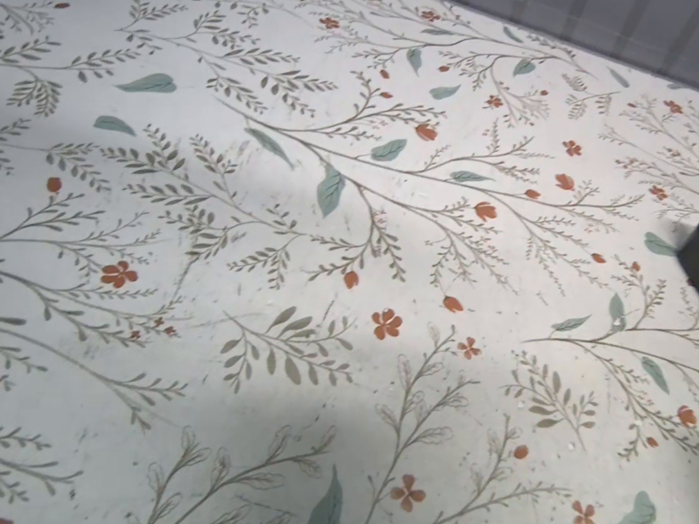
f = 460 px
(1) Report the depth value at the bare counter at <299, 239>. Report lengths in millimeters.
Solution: 273 mm
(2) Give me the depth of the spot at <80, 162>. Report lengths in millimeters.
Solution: 293 mm
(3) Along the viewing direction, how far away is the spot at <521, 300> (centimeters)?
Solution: 25.7 cm
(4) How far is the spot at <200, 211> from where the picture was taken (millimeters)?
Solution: 280 mm
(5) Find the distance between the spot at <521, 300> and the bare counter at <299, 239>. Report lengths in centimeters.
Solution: 13.1 cm
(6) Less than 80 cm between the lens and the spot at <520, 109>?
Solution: yes
